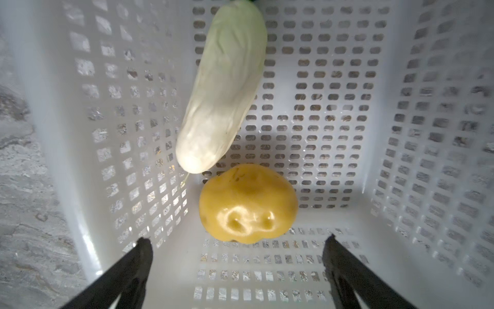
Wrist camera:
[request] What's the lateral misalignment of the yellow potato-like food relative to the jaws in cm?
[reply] 1 to the right
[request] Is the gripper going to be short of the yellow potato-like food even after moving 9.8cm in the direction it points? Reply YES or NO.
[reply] NO.
